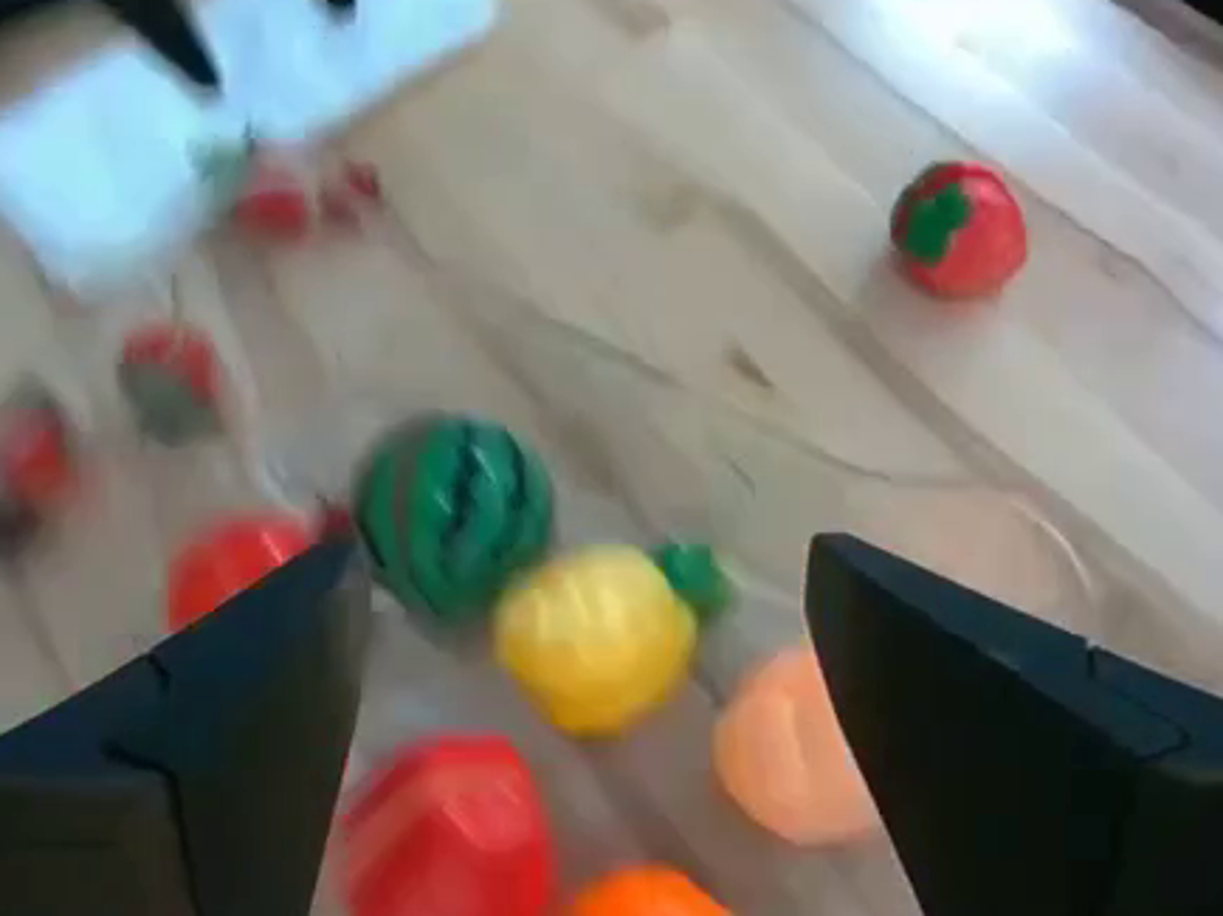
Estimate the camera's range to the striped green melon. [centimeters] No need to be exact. 26 centimeters.
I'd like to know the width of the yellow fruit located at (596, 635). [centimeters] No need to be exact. 5 centimeters.
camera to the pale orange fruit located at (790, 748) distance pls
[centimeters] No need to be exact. 24 centimeters.
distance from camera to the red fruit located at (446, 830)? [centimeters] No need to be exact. 22 centimeters.
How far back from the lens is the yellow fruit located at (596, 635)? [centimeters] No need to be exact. 25 centimeters.
